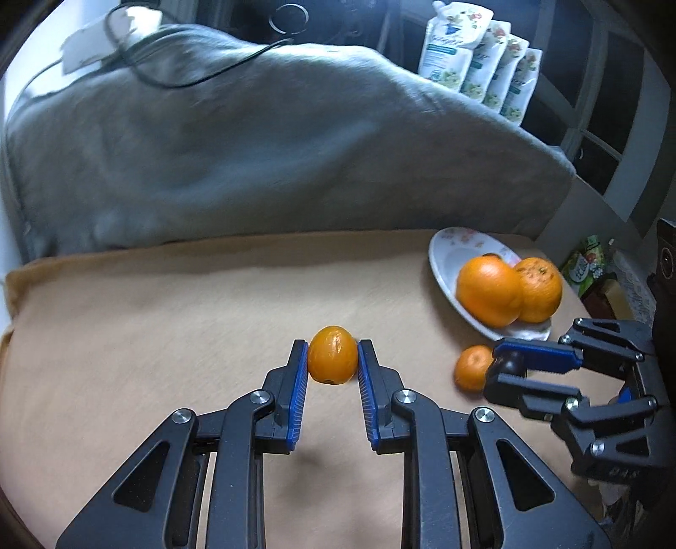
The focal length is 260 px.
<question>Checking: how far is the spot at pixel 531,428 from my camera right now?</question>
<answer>6.2 inches</answer>
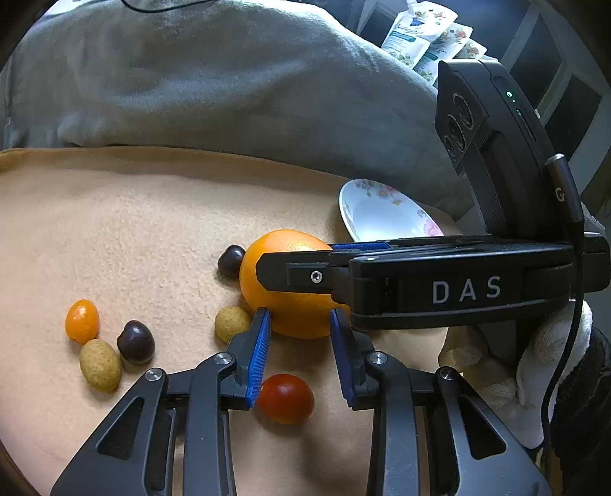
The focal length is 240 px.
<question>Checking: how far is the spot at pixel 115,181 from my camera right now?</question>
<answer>6.5 inches</answer>
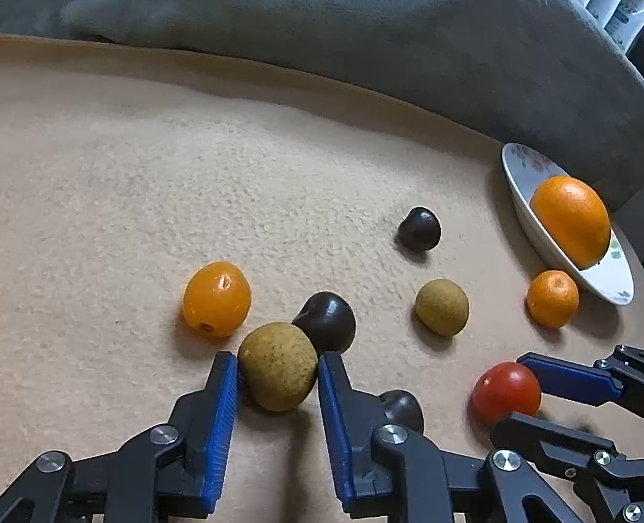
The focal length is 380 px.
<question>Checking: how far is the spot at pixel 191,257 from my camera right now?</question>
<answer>5.8 inches</answer>
